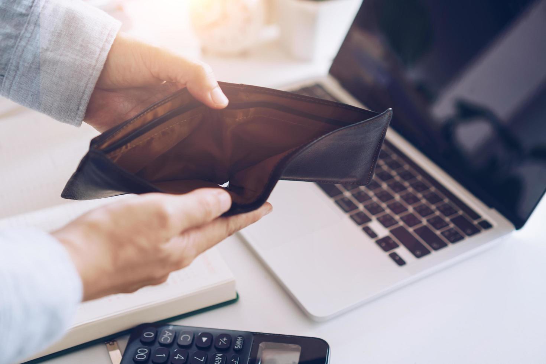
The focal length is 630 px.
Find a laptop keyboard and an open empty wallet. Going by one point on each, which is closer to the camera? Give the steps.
Laptop keyboard: at (403, 204), depth ≈ 48.2 cm
Open empty wallet: at (231, 148), depth ≈ 40.6 cm
Comparison: 40.6 < 48.2
Closer to the camera: open empty wallet
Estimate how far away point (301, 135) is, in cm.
39.4
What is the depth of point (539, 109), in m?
0.441
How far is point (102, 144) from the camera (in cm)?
35.3
